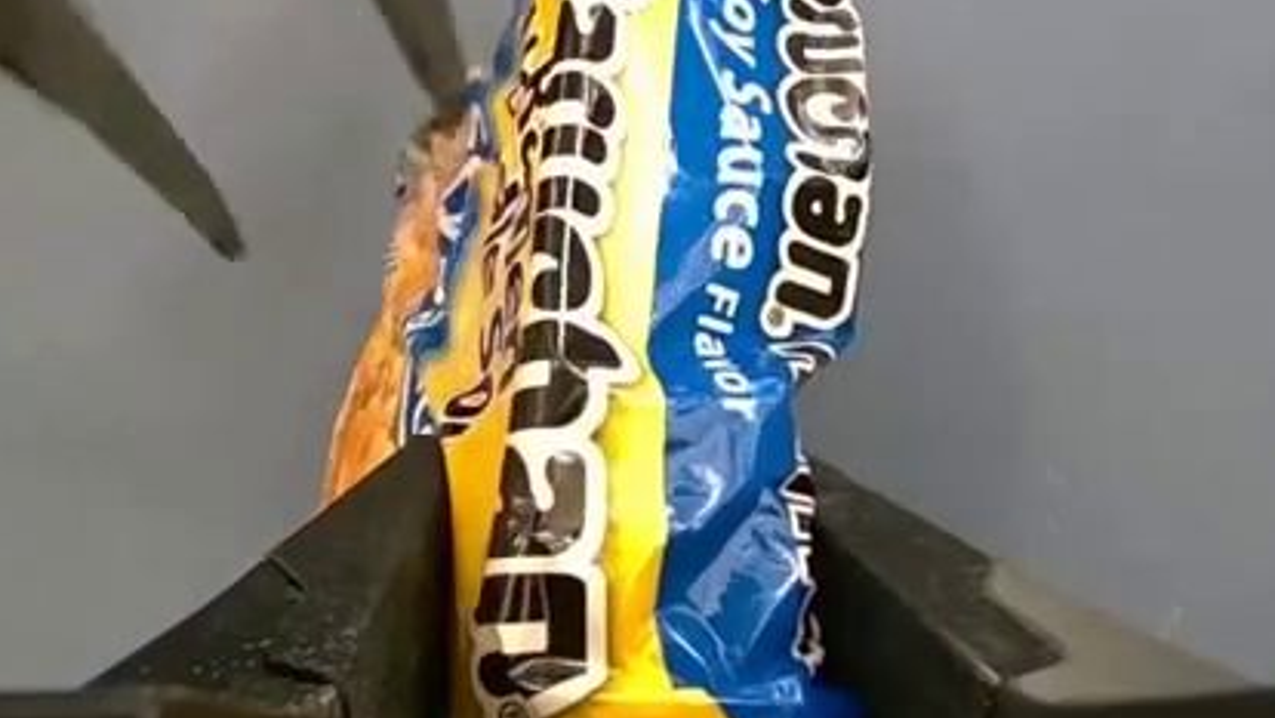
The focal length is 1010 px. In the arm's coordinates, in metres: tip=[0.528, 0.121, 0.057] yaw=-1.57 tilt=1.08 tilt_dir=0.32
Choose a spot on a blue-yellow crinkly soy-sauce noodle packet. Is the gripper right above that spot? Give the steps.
Blue-yellow crinkly soy-sauce noodle packet: pixel (642, 297)
Going straight down, the gripper lands at: (623, 494)
Error right in the image: about 0.015 m
Error up in the image: about 0.002 m
Image right, in the arm's axes = (cos(yaw), sin(yaw)) = (cos(-1.57), sin(-1.57)) = (0.001, -1.000)
Image up, in the arm's axes = (-sin(yaw), cos(yaw)) = (1.000, 0.001)
Move = error right * image right + error up * image up = 0.015 * (0.001, -1.000) + 0.002 * (1.000, 0.001) = (0.002, -0.015) m
Goal = tip + move = (0.528, 0.121) + (0.002, -0.015) = (0.530, 0.106) m
Distance to move = sqrt(0.002^2 + (-0.015)^2) = 0.015 m
Lined up (within 0.02 m)? 0.015 < 0.02, so yes
